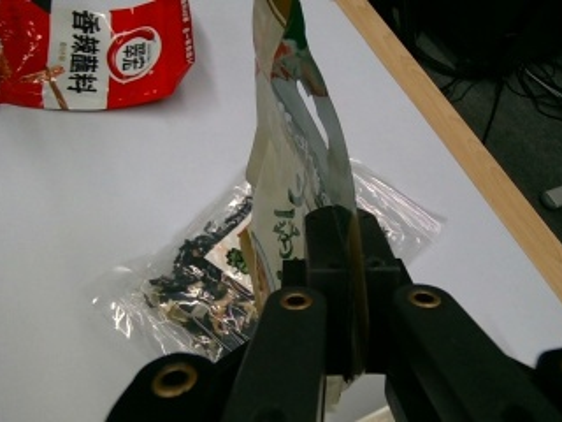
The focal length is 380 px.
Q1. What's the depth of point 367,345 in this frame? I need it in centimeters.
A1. 7.8 centimeters.

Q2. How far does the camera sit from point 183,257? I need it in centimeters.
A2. 31.8 centimeters.

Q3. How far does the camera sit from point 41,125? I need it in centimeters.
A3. 38.6 centimeters.

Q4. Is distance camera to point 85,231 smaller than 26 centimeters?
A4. Nope.

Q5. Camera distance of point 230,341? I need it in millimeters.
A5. 290 millimeters.

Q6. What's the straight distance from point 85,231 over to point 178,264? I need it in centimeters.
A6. 9.3 centimeters.

